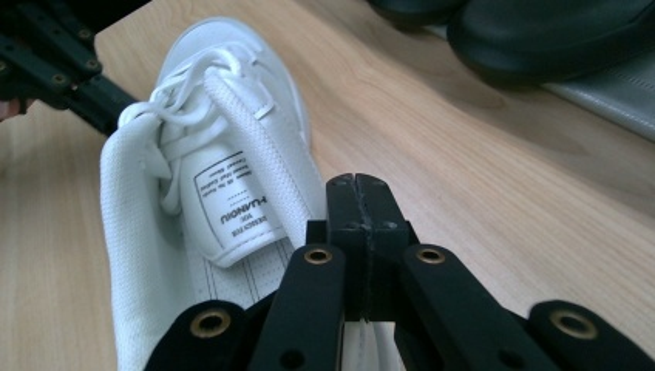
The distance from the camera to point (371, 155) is 8.2 in.
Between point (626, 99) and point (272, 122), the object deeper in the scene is point (626, 99).
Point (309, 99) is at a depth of 9.8 in.
